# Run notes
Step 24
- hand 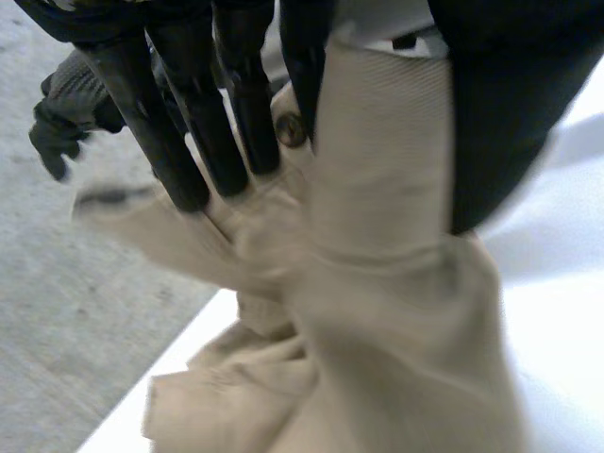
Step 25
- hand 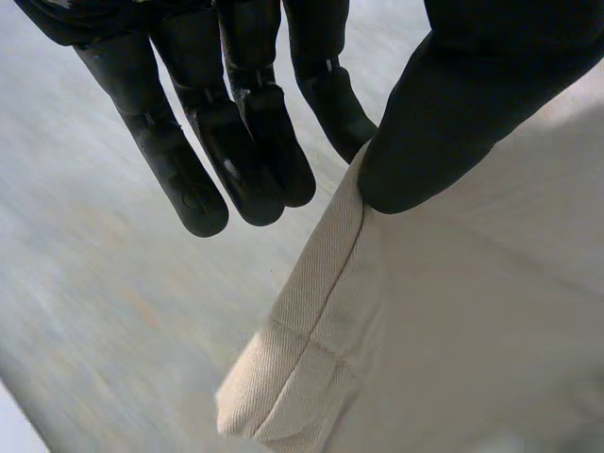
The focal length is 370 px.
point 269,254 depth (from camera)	59 cm
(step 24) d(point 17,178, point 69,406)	37 cm
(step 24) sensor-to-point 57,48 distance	67 cm
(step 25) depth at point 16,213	64 cm
